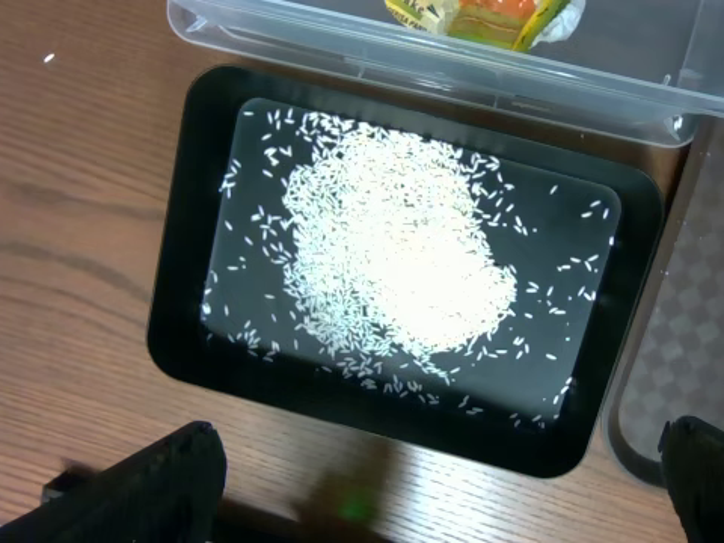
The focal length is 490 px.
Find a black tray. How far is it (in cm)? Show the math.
Pixel: (536, 450)
Edges: (169, 211), (625, 333)
Size in the image = sqrt((625 - 169)**2 + (333 - 211)**2) = 472 px
Real size ~ 28.2 cm
Depth = focal length * real size / size in the image = 490 * 28.2 / 472 = 29.3 cm
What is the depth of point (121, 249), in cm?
32.7
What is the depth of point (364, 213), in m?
0.31
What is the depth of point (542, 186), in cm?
30.1
